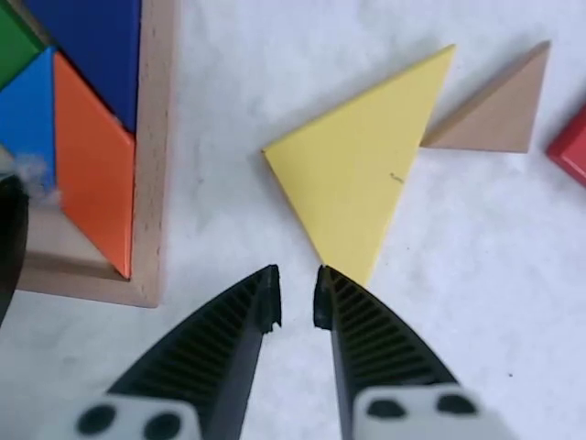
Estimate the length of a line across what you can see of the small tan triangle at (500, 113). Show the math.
Real size: about 2.4 cm
Edges: (480, 88), (528, 147)
Size in the image = sqrt((528 - 480)^2 + (147 - 88)^2) = 76 px
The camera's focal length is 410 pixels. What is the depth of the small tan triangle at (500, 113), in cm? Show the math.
Distance from the camera = focal length * real size / size in the image = 410 * 2.4 / 76 = 12.9 cm
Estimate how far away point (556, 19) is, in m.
0.127
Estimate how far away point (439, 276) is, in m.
0.150
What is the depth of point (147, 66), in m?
0.131
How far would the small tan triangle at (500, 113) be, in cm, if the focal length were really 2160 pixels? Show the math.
Distance from the camera = focal length * real size / size in the image = 2160 * 2.4 / 76 = 68.2 cm
